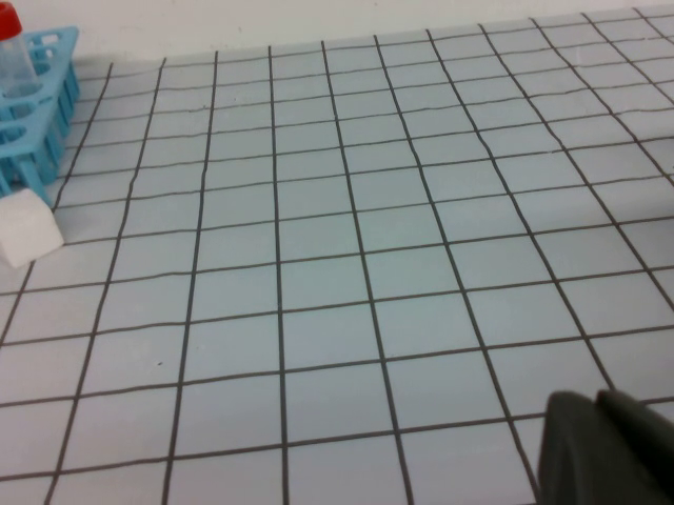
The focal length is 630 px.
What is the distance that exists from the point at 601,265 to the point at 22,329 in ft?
0.968

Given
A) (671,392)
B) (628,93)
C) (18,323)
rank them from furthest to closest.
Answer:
1. (628,93)
2. (18,323)
3. (671,392)

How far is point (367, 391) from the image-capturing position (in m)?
0.281

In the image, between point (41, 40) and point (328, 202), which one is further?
point (41, 40)

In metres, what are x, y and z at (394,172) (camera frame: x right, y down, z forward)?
(0.042, -0.056, 0.402)

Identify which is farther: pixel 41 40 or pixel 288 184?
pixel 41 40

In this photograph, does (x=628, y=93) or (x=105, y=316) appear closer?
(x=105, y=316)

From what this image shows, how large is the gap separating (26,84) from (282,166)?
16.9cm

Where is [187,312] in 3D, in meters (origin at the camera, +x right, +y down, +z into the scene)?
(-0.071, 0.027, 0.321)

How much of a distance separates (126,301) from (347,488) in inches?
6.05

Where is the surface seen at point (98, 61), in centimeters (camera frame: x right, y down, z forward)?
(-19.2, -16.6, 53.5)

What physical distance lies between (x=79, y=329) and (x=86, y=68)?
0.299m

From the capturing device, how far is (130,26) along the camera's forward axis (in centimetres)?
52.1

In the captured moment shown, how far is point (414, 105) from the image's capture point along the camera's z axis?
46.2cm

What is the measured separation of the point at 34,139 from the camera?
36.3 cm

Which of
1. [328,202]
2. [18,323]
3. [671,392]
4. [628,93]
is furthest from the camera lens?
[628,93]

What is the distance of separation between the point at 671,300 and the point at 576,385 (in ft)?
0.251

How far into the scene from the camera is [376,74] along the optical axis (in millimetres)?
499

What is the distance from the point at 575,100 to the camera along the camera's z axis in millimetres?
454

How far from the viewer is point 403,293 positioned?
1.062ft

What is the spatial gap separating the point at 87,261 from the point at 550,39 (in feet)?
1.317

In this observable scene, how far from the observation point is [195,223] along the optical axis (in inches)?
14.74

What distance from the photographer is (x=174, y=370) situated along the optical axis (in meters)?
0.295
